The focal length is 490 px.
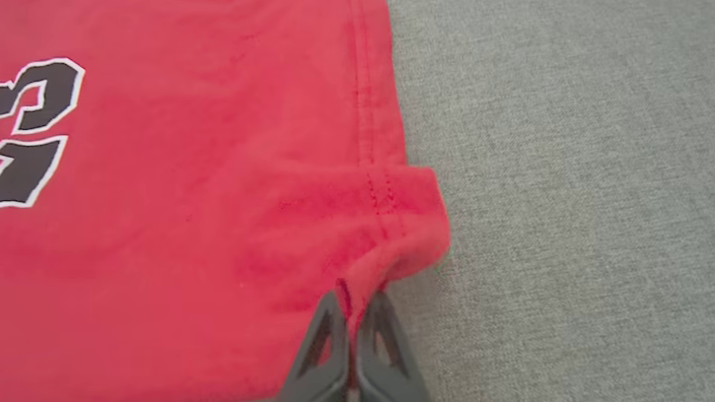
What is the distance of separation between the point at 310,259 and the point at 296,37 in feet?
0.419

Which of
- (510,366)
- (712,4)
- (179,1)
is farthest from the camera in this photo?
(179,1)

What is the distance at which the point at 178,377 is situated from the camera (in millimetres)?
140

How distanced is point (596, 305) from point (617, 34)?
5.11 inches

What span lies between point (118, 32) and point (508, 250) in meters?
0.226

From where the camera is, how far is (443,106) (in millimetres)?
198

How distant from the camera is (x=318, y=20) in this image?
240 mm

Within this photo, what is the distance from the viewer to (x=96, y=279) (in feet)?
0.553

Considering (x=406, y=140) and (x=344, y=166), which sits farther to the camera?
(x=406, y=140)

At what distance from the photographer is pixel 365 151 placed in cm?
17.9

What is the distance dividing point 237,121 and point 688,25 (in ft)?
0.636

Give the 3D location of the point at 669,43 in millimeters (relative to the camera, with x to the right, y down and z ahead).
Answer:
(129, -64, 205)

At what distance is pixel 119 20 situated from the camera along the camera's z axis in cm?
27.2

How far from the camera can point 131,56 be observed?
0.812 ft

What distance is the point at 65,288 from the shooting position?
0.168m

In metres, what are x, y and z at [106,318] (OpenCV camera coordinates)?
(-0.084, 0.039, 0.158)

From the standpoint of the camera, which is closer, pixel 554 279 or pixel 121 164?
pixel 554 279

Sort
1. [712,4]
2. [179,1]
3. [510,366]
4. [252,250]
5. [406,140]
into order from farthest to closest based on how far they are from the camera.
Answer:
[179,1] → [712,4] → [406,140] → [252,250] → [510,366]

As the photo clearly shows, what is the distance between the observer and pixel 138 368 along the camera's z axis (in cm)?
14.5

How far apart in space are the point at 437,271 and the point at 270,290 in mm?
54

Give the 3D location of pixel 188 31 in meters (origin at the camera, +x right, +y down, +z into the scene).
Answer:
(-0.082, -0.082, 0.256)

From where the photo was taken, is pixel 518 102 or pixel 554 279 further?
pixel 518 102

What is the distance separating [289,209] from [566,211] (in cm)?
9.3
